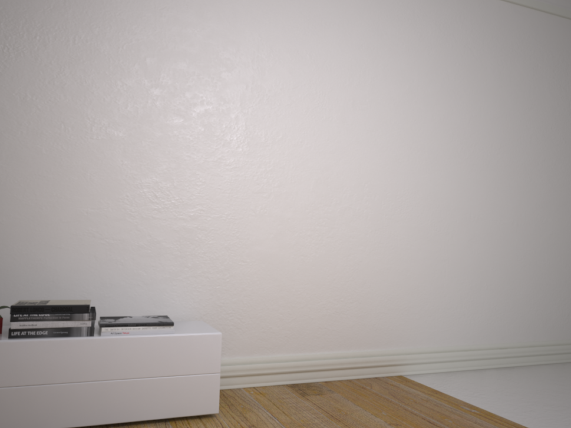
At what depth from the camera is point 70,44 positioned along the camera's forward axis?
2.96 meters

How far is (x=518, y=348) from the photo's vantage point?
13.1 ft

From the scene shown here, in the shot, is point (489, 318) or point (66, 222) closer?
point (66, 222)

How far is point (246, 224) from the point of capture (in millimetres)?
3271

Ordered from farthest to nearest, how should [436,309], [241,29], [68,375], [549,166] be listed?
[549,166] → [436,309] → [241,29] → [68,375]

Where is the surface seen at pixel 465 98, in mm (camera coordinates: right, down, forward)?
(1378, -886, 3951)

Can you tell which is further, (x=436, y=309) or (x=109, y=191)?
(x=436, y=309)

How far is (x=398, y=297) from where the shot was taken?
364 cm

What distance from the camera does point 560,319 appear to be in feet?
13.8

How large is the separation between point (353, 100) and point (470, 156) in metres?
1.06

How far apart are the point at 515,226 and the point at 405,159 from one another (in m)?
1.13

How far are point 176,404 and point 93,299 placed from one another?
2.62 ft

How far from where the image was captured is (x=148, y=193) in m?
3.07

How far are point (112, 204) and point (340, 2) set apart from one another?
2.05 metres

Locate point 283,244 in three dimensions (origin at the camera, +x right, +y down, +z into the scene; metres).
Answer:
(-0.01, 0.19, 3.36)

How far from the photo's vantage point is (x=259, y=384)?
3.23 m

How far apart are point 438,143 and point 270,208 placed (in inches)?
55.8

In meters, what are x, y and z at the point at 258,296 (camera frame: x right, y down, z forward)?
(-0.16, 0.52, 3.28)

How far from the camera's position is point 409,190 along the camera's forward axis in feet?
12.2

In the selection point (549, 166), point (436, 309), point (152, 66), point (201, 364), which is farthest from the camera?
point (549, 166)

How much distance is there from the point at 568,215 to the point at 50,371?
398cm

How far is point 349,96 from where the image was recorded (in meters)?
3.58

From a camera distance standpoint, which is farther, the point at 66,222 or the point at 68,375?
the point at 66,222
